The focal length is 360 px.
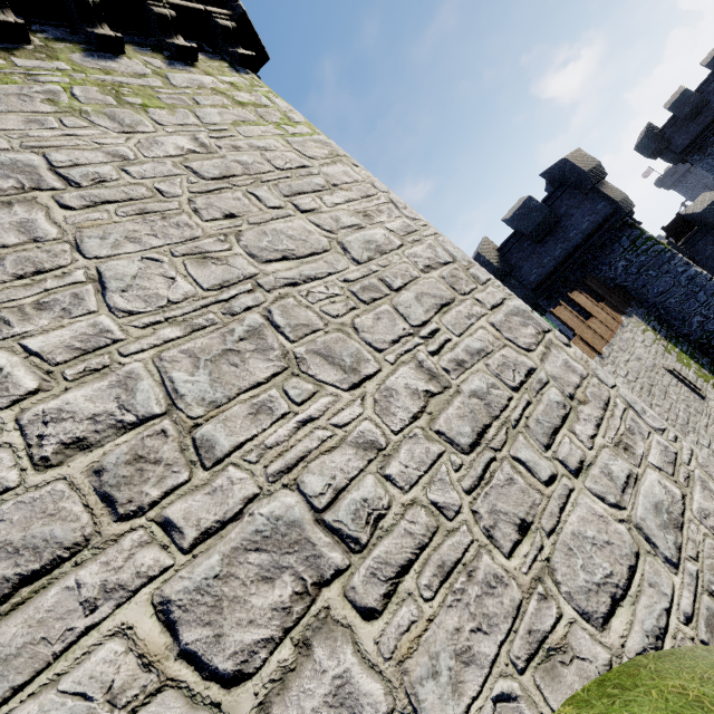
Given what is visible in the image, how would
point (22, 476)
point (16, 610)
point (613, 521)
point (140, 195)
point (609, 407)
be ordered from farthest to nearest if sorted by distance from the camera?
point (609, 407) > point (140, 195) > point (613, 521) > point (22, 476) > point (16, 610)

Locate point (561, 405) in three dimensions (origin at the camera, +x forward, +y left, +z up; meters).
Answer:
(3.38, -1.94, -0.46)

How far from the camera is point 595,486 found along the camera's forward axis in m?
2.91

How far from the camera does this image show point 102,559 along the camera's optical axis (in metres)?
1.65

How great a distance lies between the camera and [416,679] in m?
1.77

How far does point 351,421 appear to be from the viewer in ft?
8.28

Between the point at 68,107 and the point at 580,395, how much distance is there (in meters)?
5.91

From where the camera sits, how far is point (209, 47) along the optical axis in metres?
5.82

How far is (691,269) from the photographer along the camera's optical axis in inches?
588

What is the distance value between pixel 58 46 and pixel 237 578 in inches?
243

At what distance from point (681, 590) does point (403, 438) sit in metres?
2.30

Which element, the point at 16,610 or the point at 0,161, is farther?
the point at 0,161

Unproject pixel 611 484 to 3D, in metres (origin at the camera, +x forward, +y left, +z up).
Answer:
(2.99, -2.13, -1.07)

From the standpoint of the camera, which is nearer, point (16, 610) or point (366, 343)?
point (16, 610)

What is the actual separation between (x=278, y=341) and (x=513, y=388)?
7.11 feet

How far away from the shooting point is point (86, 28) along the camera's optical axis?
451 centimetres

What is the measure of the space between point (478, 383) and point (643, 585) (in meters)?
1.79

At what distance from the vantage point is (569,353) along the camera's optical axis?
3961 mm

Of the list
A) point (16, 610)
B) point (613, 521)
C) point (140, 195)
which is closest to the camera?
point (16, 610)

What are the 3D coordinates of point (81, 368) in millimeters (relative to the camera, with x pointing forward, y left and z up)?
(2125, 1637, -70)

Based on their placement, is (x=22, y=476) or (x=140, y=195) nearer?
(x=22, y=476)

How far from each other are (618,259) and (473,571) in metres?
18.5

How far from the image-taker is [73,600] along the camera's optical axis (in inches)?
60.5
